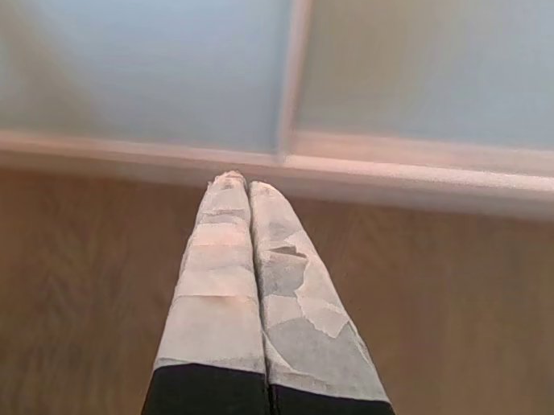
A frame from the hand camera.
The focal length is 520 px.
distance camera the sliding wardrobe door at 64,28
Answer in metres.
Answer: 0.492 metres
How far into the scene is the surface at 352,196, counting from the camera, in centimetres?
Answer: 77.0 centimetres
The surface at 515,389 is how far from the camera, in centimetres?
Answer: 71.6 centimetres
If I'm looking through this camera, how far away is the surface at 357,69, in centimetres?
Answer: 52.7 centimetres
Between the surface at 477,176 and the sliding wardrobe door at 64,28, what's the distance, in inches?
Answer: 20.6 inches
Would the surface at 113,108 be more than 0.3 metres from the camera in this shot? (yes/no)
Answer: yes
